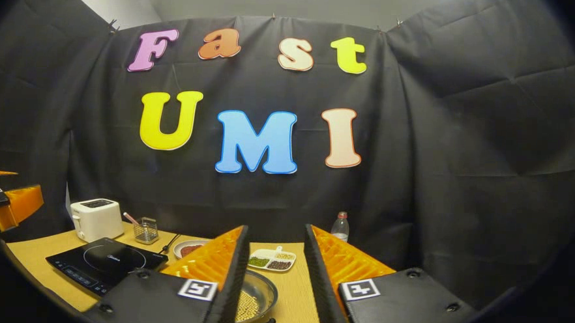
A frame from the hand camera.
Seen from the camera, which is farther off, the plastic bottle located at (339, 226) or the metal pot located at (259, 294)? plastic bottle
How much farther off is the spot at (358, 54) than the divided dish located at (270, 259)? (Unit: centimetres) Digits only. 31.0
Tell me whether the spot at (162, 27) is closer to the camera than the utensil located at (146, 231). Nope.
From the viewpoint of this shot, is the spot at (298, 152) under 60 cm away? Nope.
